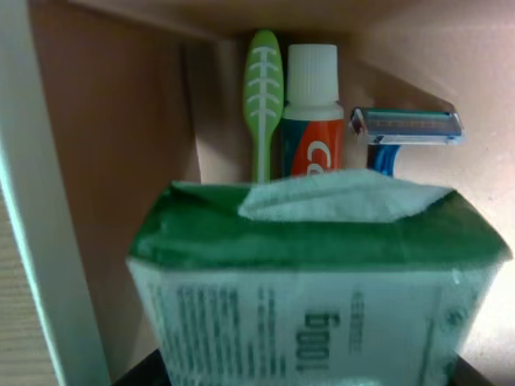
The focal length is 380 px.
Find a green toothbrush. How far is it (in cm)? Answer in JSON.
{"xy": [264, 76], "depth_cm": 11.5}
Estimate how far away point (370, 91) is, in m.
0.136
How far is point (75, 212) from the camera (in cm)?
7.3
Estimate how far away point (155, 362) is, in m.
0.075
